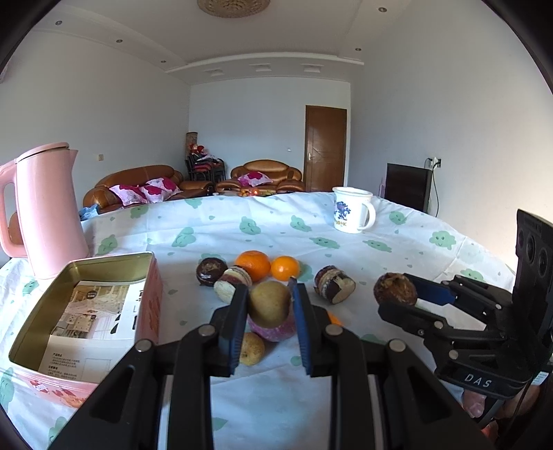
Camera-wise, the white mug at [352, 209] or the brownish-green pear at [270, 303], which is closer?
Between the brownish-green pear at [270, 303] and the white mug at [352, 209], the nearer to the camera turns out to be the brownish-green pear.
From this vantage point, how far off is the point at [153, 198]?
The range from the camera to the point at [153, 198] is 2330 millimetres.
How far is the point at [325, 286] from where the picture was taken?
The point at [325, 286] appears at a camera distance of 235 millimetres.
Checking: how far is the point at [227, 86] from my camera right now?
The depth of the point at [227, 86] is 3732 millimetres.
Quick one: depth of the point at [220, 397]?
The camera sees the point at [220, 397] at a depth of 123 millimetres.
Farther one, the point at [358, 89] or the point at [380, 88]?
Comparing the point at [358, 89] with the point at [380, 88], the object at greater depth is the point at [358, 89].
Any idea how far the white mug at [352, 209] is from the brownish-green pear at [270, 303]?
Taking depth into account, the white mug at [352, 209] and the brownish-green pear at [270, 303] are 400 millimetres apart.
